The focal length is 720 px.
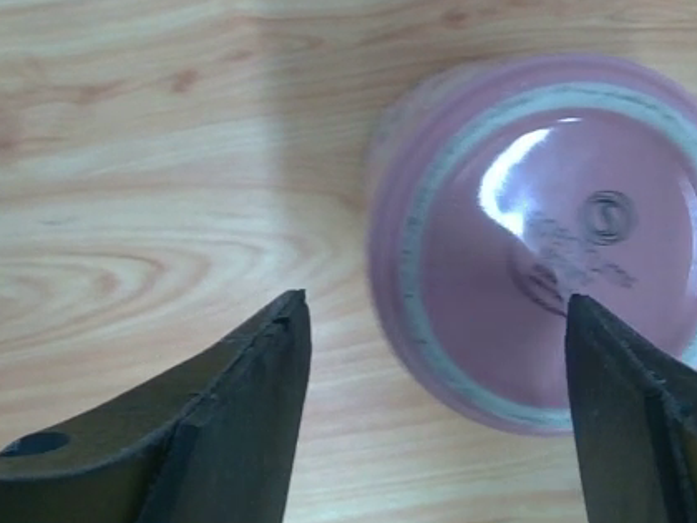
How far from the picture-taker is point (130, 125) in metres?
0.258

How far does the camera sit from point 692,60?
246 mm

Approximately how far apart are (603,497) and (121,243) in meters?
0.202

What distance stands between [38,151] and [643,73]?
0.205 m

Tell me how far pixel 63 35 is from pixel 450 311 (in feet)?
0.581

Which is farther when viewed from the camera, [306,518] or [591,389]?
[306,518]

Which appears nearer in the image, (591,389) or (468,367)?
(591,389)

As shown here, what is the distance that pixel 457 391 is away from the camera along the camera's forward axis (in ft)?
0.508

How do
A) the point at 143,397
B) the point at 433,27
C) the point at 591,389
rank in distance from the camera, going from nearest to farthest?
1. the point at 143,397
2. the point at 591,389
3. the point at 433,27

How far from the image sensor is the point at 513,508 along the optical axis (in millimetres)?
291

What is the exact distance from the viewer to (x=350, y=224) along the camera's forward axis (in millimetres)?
264

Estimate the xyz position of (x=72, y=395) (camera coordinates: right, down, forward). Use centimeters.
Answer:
(-10.1, 4.9, 28.3)

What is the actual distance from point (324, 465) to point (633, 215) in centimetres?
18.2

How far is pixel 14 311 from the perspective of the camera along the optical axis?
0.902ft

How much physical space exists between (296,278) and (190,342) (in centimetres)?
4.6

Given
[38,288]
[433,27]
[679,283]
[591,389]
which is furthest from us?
[38,288]

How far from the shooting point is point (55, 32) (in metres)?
0.251

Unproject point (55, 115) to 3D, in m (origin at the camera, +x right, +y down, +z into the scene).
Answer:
(-0.099, -0.050, 0.257)

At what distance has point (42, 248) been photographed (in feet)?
0.883

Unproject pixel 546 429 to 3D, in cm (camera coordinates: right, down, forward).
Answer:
(4.5, 3.8, 16.0)

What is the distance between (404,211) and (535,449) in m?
0.177

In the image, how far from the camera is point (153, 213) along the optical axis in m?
0.265
